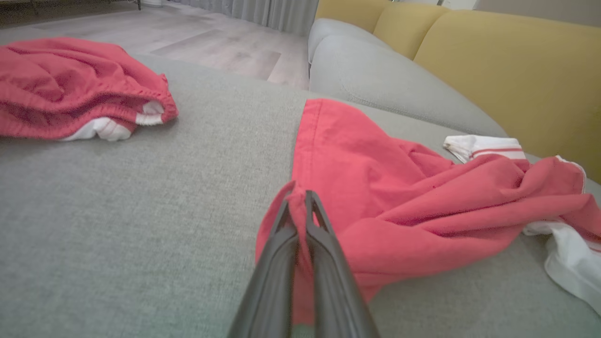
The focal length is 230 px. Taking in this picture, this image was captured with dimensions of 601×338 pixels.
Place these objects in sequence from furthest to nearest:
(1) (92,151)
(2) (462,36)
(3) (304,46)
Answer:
(3) (304,46), (2) (462,36), (1) (92,151)

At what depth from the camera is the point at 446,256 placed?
0.428 feet

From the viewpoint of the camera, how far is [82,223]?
0.411 feet

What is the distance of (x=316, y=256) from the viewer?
7.4 cm

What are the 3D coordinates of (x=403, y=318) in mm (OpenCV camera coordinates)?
(59, 81, 131)

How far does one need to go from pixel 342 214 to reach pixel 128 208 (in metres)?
0.14

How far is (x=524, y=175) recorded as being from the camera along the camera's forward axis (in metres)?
0.22

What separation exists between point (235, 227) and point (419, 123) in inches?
13.57

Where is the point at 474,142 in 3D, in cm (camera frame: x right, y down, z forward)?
(21.2, -4.5, 27.4)

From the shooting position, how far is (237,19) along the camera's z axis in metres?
2.99

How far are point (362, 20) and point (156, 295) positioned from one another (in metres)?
2.89

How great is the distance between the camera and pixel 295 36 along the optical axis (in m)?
3.04

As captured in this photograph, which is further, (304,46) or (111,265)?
(304,46)

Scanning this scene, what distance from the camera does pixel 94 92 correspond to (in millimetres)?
168

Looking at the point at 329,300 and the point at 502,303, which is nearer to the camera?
the point at 329,300

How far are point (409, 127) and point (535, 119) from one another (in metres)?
0.62

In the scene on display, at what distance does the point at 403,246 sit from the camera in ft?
0.40
